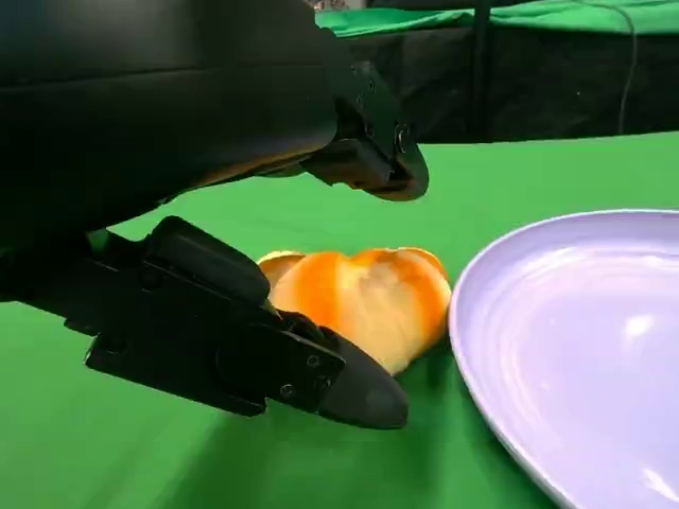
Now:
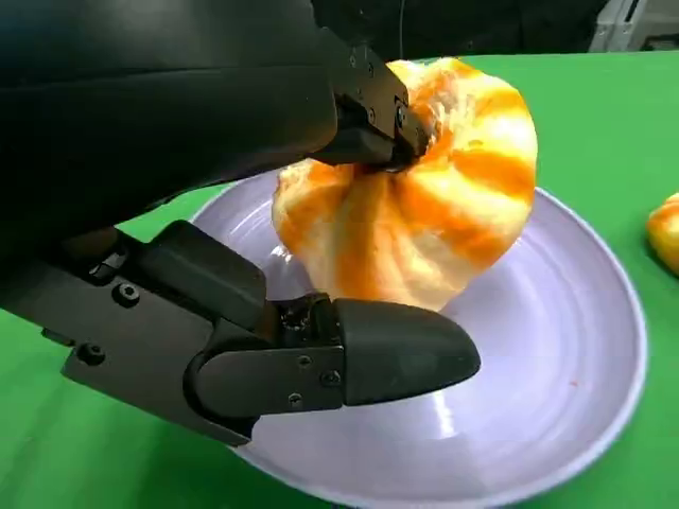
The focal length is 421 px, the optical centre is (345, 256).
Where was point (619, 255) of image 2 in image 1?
out of view
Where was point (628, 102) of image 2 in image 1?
out of view
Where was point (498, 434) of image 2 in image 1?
out of view
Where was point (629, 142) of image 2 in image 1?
out of view
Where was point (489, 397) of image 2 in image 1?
out of view
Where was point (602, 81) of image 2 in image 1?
out of view
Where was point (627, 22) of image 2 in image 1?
out of view
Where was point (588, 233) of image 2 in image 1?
out of view
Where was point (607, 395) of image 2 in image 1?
out of view
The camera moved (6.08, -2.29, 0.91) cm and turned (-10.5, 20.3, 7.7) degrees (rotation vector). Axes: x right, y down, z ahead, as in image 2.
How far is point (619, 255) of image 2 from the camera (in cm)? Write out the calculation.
In image 1: out of view, so can't triangulate
Depth ≈ 22.2 cm
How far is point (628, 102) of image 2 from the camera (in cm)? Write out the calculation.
In image 1: out of view, so can't triangulate
Depth ≈ 37.0 cm
